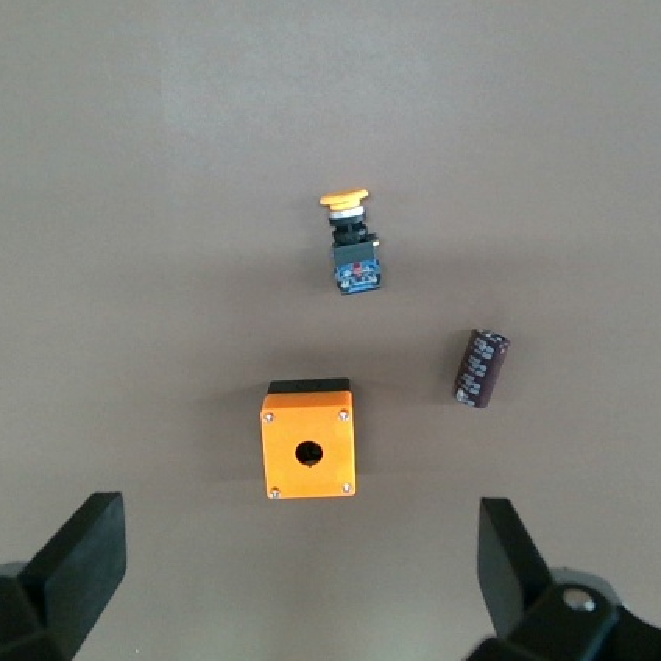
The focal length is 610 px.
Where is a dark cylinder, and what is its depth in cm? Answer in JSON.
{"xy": [480, 367], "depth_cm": 50.5}
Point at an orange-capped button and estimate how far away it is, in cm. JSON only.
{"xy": [351, 234], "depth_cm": 47.6}
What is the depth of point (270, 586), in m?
0.578
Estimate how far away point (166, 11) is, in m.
0.458
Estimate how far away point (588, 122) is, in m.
0.484
